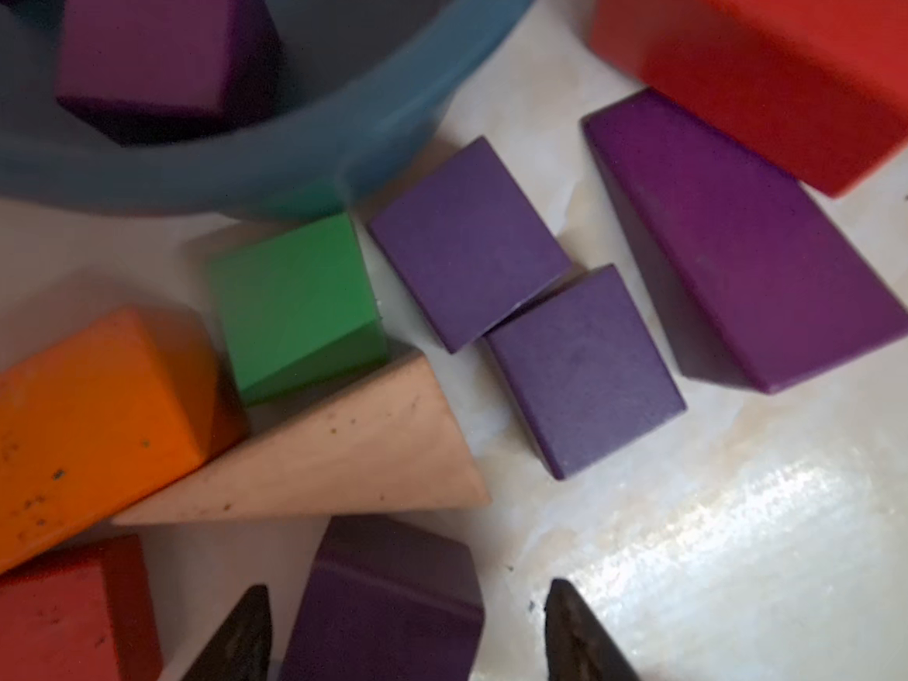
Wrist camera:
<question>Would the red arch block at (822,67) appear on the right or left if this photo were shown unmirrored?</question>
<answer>right</answer>
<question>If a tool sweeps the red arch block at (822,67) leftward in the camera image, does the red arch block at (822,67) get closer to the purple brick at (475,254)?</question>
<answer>yes</answer>
